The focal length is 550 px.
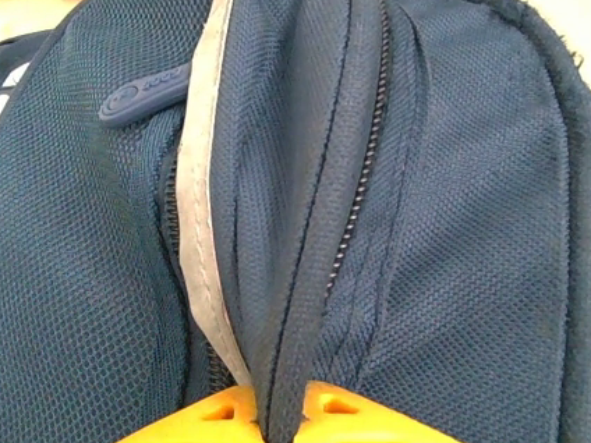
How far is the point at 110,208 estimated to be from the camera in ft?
0.42

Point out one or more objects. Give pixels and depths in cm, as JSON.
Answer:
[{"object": "grey-white strip", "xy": [205, 156], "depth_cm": 11.1}]

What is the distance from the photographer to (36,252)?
0.435 feet

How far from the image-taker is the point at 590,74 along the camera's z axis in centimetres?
34.5

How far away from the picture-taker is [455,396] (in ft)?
0.37

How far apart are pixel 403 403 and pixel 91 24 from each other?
0.12 m

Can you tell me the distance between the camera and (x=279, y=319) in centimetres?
8.5

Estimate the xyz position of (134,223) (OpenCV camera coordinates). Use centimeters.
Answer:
(-3.8, 0.0, 12.6)

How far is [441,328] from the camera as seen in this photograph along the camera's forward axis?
117 millimetres

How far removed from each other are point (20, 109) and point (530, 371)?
14.1 cm

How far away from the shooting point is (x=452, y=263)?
0.401 feet

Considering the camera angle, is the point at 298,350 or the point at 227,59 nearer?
the point at 298,350

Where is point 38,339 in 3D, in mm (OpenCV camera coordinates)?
(-61, 28, 127)

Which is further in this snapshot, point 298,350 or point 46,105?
point 46,105

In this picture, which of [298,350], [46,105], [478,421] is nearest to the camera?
[298,350]

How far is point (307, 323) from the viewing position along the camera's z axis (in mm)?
83

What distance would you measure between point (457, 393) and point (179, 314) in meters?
0.06

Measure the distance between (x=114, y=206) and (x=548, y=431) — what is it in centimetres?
10.4
